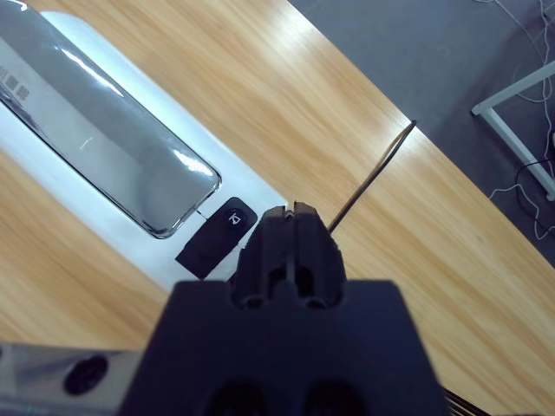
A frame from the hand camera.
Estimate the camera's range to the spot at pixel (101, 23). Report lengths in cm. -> It's 35.2 cm away.
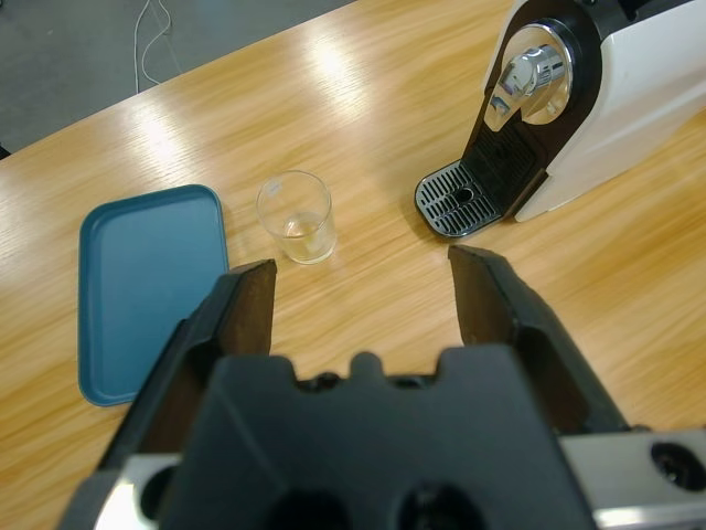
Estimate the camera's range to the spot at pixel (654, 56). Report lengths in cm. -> It's 18.4 cm away.
